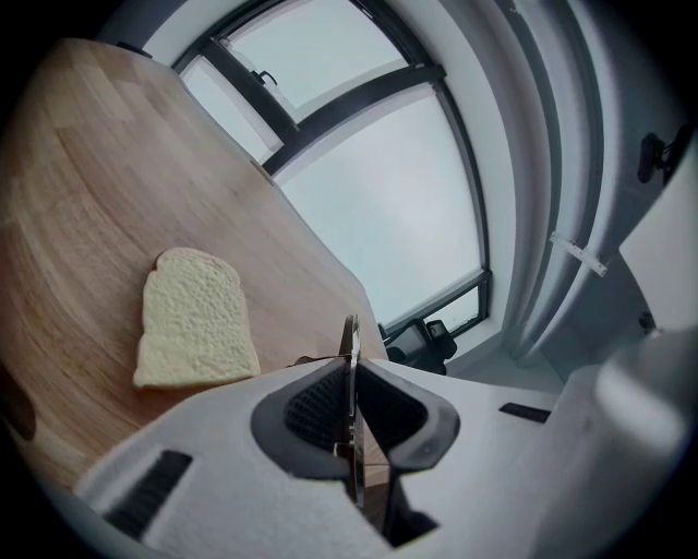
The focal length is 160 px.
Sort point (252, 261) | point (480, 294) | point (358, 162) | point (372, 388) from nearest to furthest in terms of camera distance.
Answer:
point (372, 388) → point (252, 261) → point (358, 162) → point (480, 294)

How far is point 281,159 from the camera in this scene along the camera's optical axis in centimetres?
66.7

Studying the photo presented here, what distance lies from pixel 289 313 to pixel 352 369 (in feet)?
0.60

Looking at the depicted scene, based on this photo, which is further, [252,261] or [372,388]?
[252,261]

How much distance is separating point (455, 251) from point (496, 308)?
1065mm

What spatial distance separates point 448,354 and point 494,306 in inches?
41.82

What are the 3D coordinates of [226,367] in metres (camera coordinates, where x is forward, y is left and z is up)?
(0.112, 0.105, -0.077)

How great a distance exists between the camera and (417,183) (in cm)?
90.5

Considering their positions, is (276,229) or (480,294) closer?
(276,229)

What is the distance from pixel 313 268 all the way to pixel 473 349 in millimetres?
2467

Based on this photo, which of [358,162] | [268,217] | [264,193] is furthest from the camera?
[358,162]

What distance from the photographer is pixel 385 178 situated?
2.858ft

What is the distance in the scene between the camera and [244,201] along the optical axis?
0.30 meters

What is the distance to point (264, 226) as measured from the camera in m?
0.32

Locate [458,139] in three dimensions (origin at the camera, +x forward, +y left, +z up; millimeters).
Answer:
(729, -681, 869)

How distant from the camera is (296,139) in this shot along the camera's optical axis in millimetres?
625

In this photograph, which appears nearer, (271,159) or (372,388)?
(372,388)

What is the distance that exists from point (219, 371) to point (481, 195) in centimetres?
151.0

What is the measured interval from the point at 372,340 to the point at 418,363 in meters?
0.92

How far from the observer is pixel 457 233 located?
1149 millimetres

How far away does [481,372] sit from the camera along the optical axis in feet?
7.17

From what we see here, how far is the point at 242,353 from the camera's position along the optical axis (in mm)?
133

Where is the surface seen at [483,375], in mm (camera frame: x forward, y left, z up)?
(2159, -2352, -1698)
